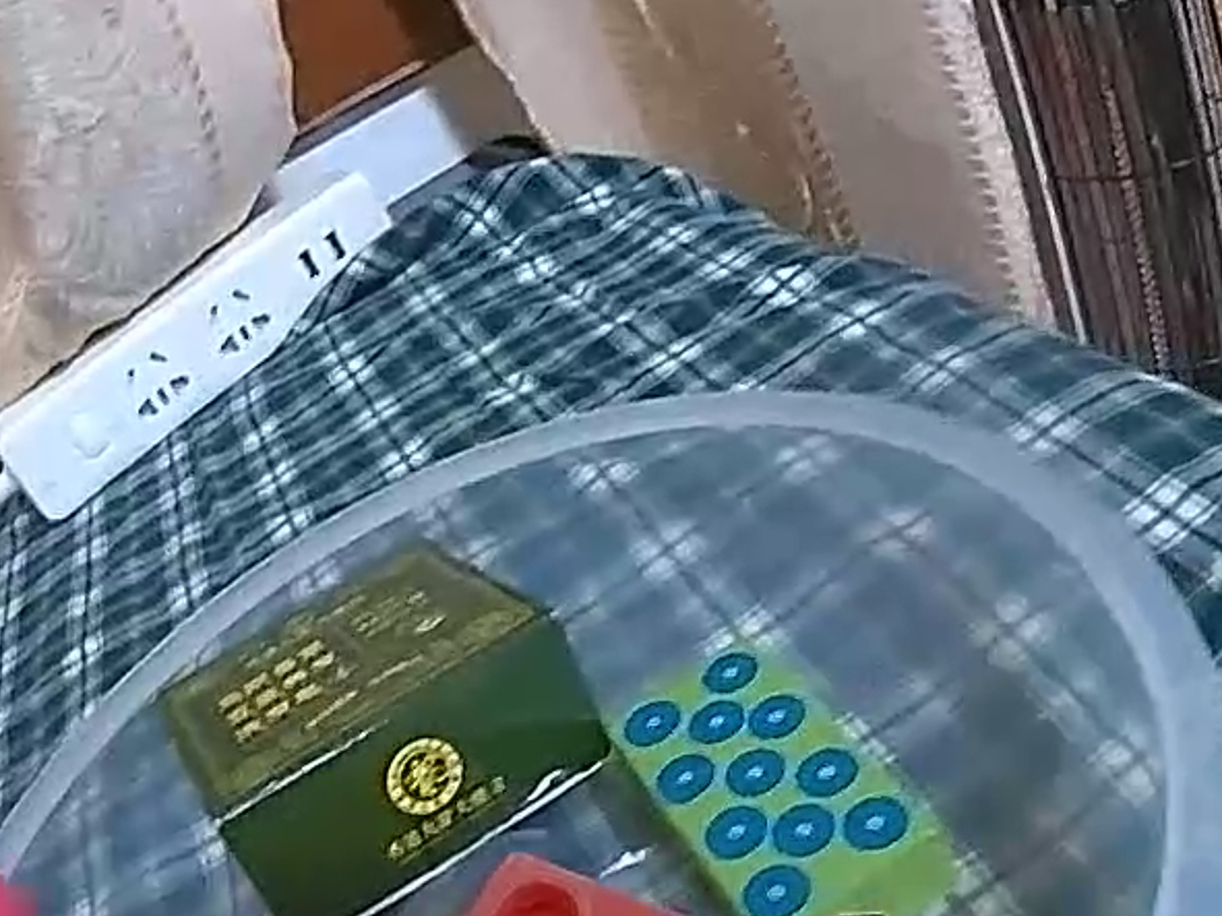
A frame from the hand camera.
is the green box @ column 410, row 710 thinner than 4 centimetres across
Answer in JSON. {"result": false}
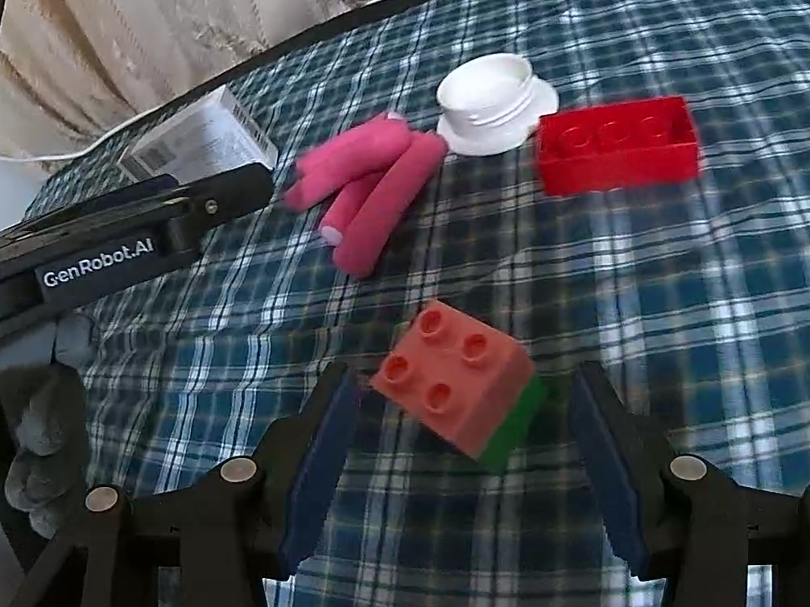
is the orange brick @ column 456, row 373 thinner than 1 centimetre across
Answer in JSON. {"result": false}
